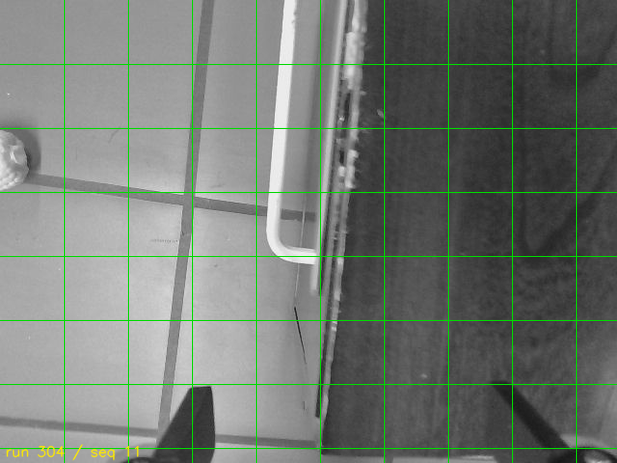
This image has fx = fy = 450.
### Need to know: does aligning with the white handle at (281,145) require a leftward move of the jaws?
yes

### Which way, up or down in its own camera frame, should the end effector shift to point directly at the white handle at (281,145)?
up

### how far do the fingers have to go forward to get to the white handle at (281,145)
roughly 14.5 cm

